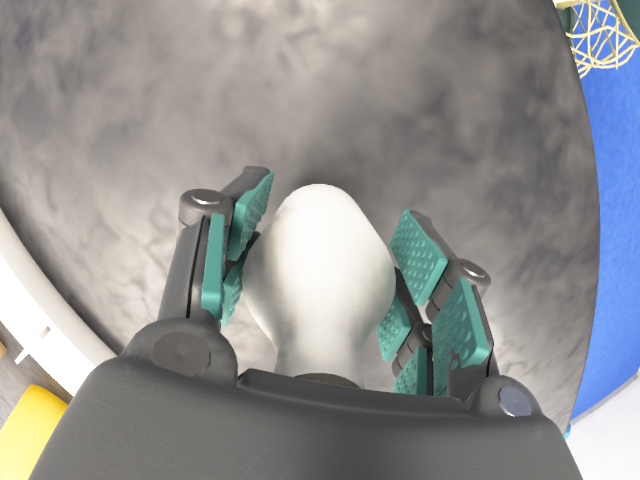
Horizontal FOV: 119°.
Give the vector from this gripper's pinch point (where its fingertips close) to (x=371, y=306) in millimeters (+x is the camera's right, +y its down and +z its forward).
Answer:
(13, 14, -37)

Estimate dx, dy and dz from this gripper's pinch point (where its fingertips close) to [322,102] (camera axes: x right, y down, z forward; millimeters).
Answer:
(-1, -97, 61)

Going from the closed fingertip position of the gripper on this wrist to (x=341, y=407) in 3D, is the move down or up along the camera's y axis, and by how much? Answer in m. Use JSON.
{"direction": "down", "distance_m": 0.016}

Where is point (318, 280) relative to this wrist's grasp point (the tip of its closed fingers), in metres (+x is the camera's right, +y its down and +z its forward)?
(-0.003, 0.005, -0.043)

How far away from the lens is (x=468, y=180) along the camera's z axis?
21.2 cm

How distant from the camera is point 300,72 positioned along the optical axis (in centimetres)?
18.0

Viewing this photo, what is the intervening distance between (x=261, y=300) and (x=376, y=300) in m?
0.037

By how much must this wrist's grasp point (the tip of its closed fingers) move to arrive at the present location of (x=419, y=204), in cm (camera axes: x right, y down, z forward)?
(7.2, -3.3, 9.2)

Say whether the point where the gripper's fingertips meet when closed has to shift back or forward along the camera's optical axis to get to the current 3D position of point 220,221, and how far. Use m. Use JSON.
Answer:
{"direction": "back", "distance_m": 0.054}

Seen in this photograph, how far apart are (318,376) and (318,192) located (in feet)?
0.374

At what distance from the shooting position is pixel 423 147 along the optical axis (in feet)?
0.664

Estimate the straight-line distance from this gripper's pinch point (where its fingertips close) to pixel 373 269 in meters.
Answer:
0.033

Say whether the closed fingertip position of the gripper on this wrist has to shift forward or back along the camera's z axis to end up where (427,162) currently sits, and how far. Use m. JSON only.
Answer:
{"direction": "forward", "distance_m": 0.078}

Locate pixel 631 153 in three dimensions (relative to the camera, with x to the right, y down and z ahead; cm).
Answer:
(173.5, -48.2, 103.1)

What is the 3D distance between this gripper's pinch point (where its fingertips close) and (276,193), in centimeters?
10.3

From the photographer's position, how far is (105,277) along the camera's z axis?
0.251 m

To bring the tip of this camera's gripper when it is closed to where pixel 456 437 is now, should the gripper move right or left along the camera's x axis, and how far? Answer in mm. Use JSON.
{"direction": "right", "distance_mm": 16}

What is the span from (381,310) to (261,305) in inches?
1.58

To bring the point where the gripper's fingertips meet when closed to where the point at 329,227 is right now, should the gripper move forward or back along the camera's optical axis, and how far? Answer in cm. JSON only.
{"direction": "back", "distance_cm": 2.7}

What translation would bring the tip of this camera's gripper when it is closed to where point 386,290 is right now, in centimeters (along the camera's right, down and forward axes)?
(2.1, 1.1, -2.4)
